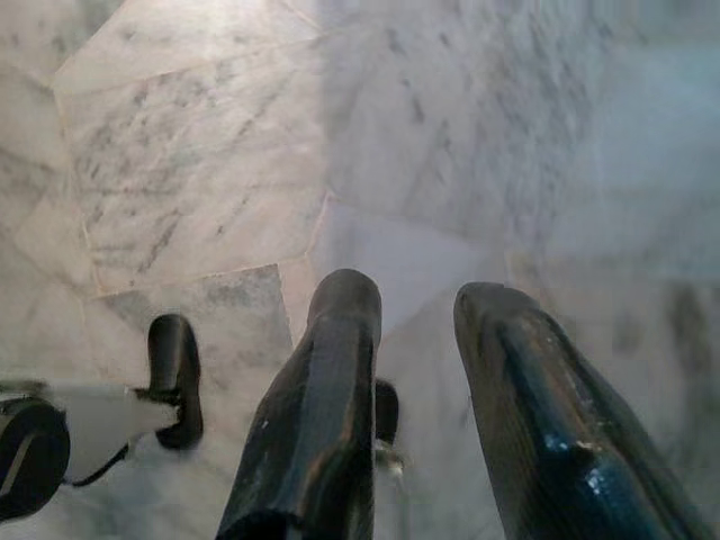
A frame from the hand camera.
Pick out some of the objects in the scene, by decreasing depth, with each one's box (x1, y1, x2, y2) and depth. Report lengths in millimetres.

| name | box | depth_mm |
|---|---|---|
| black caster wheel | [148, 314, 204, 450] | 643 |
| grey metal wheeled base | [0, 315, 202, 521] | 362 |

